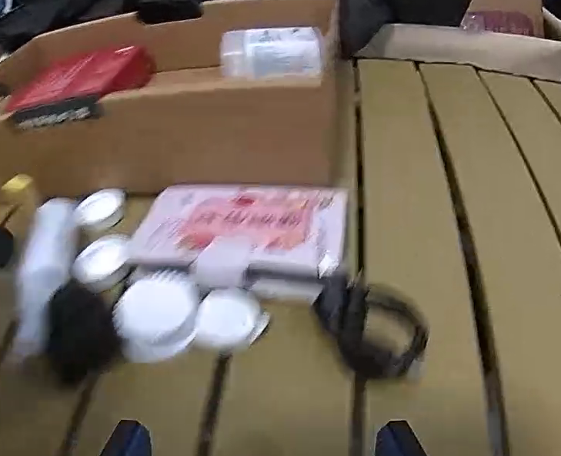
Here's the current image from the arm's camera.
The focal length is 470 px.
Between the spot at pixel [410, 95] and the spot at pixel [406, 22], how much farther out is the latter? -> 2.5 in
Give the depth of the spot at pixel [438, 301] relative to the camera. -> 8.4 in
Out of the spot at pixel [225, 349] and the spot at pixel [511, 84], which is closer in? -> The spot at pixel [225, 349]
What's the depth to the spot at pixel [486, 300]? -> 8.3 in
